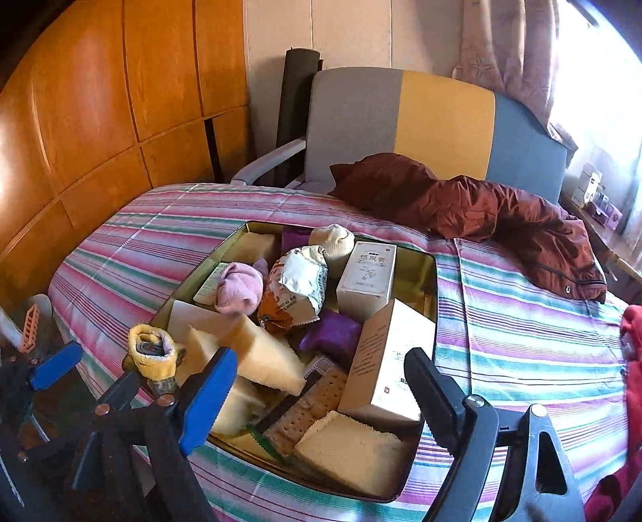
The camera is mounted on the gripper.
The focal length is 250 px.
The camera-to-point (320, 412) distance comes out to 18.3 cm.
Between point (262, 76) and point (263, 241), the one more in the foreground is point (263, 241).
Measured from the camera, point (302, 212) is 45.2 cm away.
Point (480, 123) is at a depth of 61.9 cm.
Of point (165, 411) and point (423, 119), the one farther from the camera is point (423, 119).
